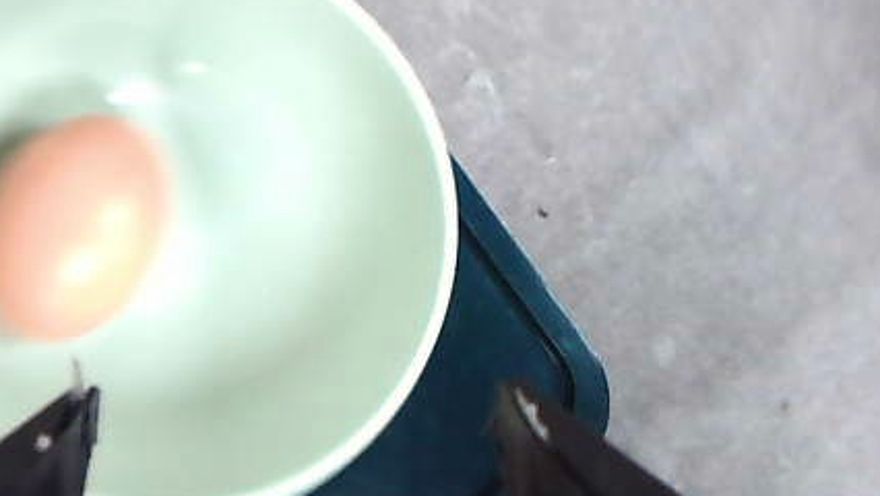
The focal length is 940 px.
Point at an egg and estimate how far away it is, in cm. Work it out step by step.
Pixel: (79, 199)
Endpoints: (73, 120), (73, 335)
Size in the image = 335 - 120 = 215 px
Actual size ≈ 5.7 cm
Distance from the camera = focal length × actual size / size in the image = 940 × 5.7 / 215 = 24.9 cm
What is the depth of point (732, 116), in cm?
32.9
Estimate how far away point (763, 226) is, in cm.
32.7
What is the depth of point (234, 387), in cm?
24.7
